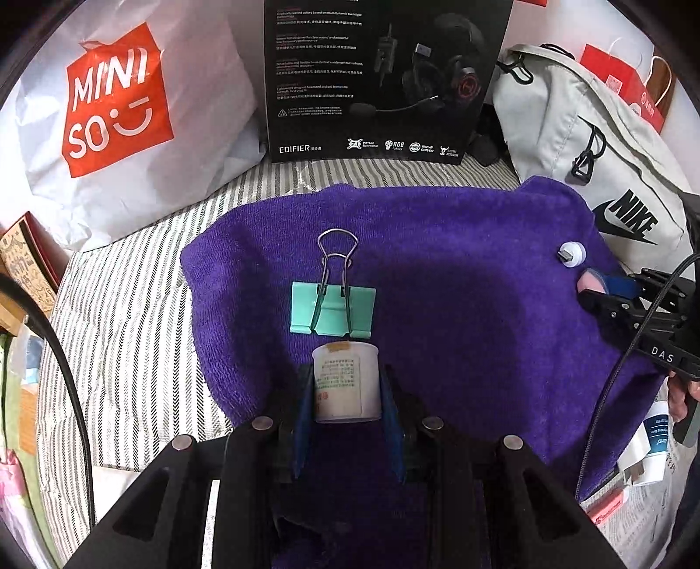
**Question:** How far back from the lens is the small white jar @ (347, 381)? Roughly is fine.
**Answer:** 0.10 metres.

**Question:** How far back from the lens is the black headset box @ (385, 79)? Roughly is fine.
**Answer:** 0.17 metres.

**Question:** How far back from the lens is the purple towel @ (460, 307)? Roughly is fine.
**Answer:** 0.15 metres.

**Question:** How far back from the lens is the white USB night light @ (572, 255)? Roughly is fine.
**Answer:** 0.17 metres.

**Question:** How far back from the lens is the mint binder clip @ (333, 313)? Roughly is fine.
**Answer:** 0.13 metres.

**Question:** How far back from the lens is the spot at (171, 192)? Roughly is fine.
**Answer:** 0.16 metres.

